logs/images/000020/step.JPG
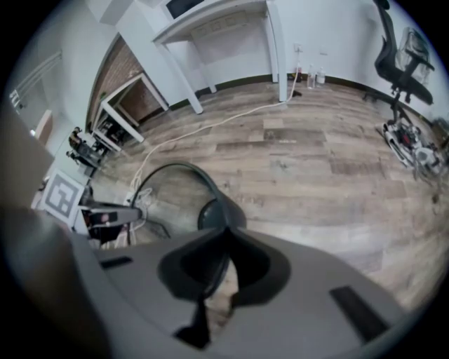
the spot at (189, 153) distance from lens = 66.4 cm
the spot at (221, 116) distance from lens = 76.6 cm
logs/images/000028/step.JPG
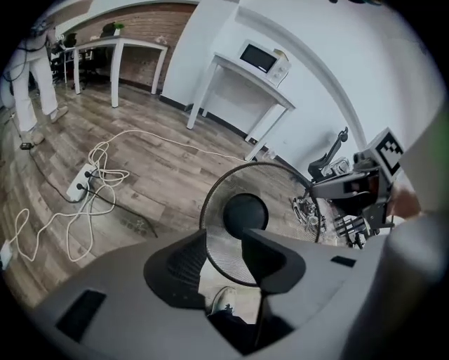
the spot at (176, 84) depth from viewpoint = 98.8 cm
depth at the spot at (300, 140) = 140.5 cm
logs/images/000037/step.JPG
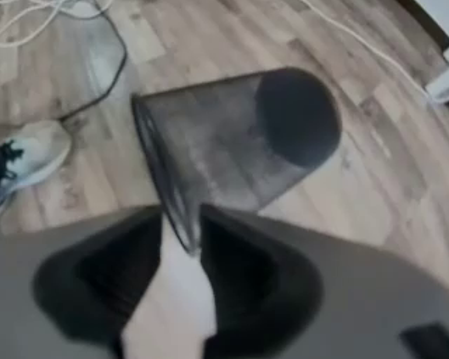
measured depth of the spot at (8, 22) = 32.5 cm
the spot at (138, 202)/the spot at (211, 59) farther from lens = the spot at (211, 59)
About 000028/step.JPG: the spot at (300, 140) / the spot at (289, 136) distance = 18.6 cm
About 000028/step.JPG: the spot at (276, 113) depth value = 122.3 cm
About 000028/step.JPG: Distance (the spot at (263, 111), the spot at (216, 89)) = 68.4 cm
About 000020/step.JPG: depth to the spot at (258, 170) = 45.2 cm
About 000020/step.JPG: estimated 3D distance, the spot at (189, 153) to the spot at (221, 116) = 40.2 cm
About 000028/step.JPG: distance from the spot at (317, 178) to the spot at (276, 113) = 110.9 cm
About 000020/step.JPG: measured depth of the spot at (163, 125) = 114.0 cm
